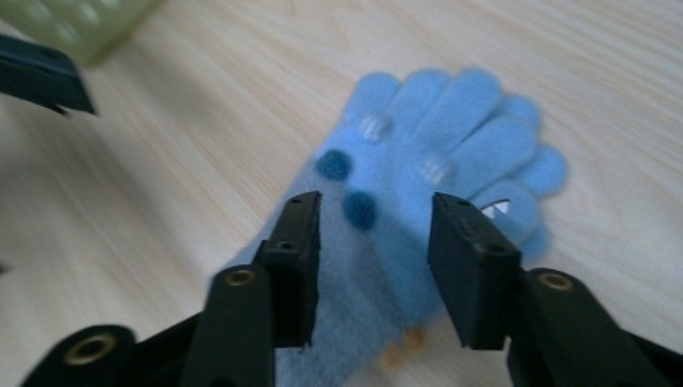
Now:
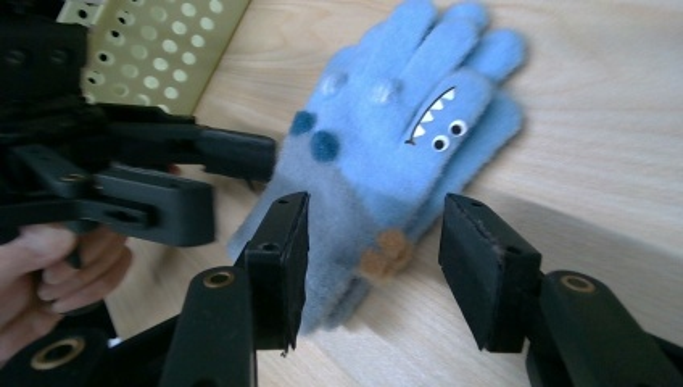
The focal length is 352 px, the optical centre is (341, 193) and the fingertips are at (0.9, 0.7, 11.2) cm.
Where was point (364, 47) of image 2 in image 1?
[414, 95]
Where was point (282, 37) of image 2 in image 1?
[291, 3]
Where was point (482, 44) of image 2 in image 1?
[535, 158]
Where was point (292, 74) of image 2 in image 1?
[295, 59]
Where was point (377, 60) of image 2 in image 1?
[432, 125]
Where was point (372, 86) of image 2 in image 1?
[424, 156]
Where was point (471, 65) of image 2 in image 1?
[521, 175]
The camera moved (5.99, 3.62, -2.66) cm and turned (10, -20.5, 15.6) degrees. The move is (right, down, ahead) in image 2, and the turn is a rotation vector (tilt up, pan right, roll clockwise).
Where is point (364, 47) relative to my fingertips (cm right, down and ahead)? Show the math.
Match in image 1: (414, 95)
Lens distortion: small
Without the rotation = (414, 95) rotated by (-10, 20.5, -15.6) degrees = (529, 114)
Shift in x = 529 - 364 = 165 px
Pixels from centre = 529 - 341 = 188 px
Depth = (focal length * move right - pixels from centre * move ahead) / shift = (352 * 5.99 - 188 * (-2.66)) / 165 = (2108.48 - (-500.08)) / 165 = 2608.56 / 165 = 15.8 cm
Right of the camera = (x - centre x) * depth / focal length = (364 - 341) * 15.8 / 352 = 1.0 cm
Down from the camera = (y - centre y) * depth / focal length = (47 - 193) * 15.8 / 352 = -6.6 cm
From the fingertips = (right, down, depth) - fingertips = (1.0, -6.6, 15.8) - (0.9, 0.7, 11.2) = (0.1, -7.3, 4.6) cm
Between the fingers? no
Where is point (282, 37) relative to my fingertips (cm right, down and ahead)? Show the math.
Match in image 1: (291, 3)
Lens distortion: small
Without the rotation = (291, 3) rotated by (-10, 20.5, -15.6) degrees = (378, 79)
Shift in x = 378 - 282 = 96 px
Pixels from centre = 378 - 341 = 37 px
Depth = (focal length * move right - pixels from centre * move ahead) / shift = (352 * 5.99 - 37 * (-2.66)) / 96 = (2108.48 - (-98.42)) / 96 = 2206.9 / 96 = 23.0 cm
Right of the camera = (x - centre x) * depth / focal length = (282 - 341) * 23.0 / 352 = -3.9 cm
Down from the camera = (y - centre y) * depth / focal length = (37 - 193) * 23.0 / 352 = -10.2 cm
From the fingertips = (right, down, depth) - fingertips = (-3.9, -10.2, 23.0) - (0.9, 0.7, 11.2) = (-4.8, -10.9, 11.8) cm
Between the fingers? no
